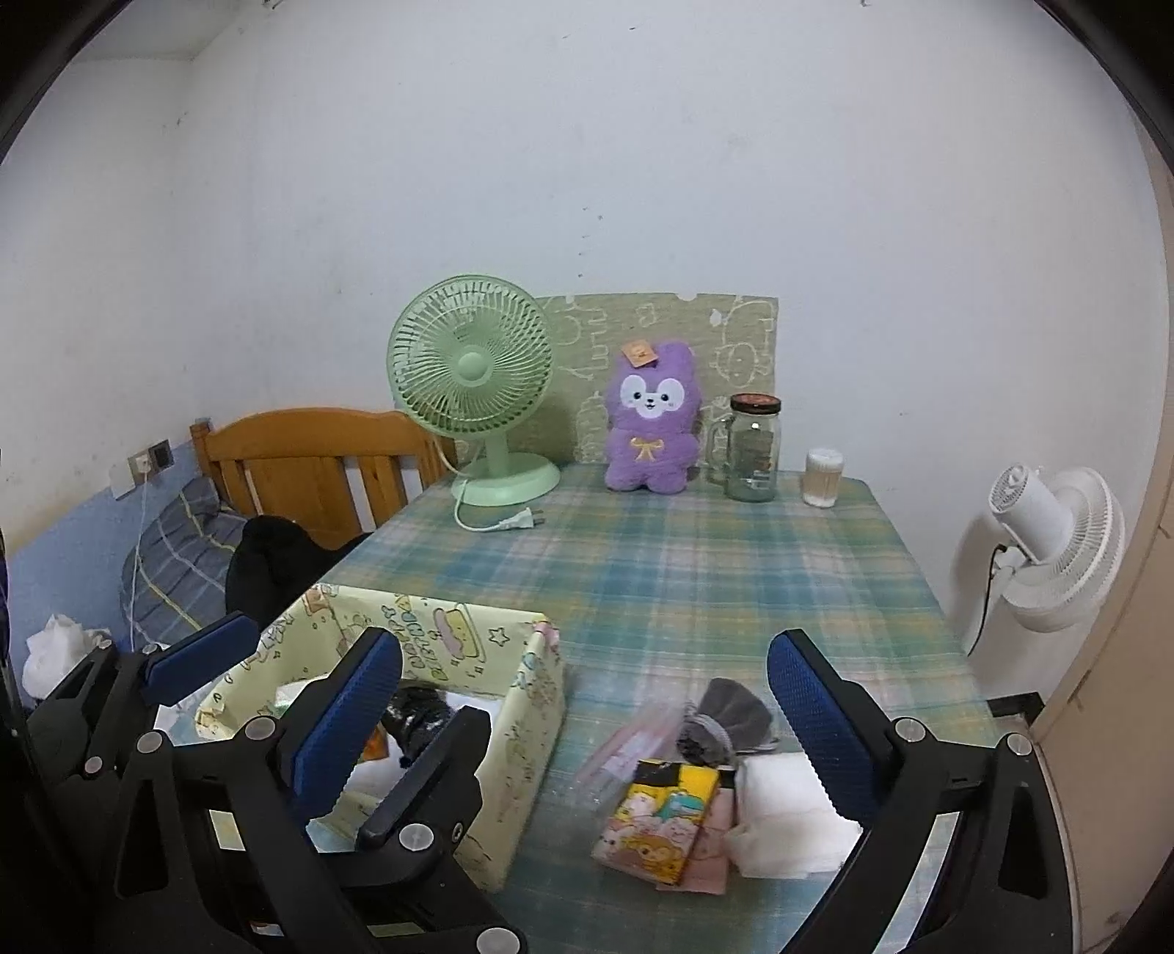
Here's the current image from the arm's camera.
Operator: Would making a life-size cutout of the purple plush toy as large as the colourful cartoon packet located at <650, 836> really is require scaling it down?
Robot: yes
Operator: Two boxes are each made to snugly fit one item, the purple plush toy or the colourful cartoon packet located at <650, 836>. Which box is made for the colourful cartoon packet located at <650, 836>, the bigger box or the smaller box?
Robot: the smaller box
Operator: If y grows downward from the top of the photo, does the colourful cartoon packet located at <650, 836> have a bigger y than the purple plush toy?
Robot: yes
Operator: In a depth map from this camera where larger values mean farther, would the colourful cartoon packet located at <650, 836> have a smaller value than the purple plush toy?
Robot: yes
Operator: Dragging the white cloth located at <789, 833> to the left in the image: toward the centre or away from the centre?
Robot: toward the centre
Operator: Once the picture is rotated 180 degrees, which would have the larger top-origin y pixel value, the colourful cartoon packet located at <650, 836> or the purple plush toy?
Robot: the purple plush toy
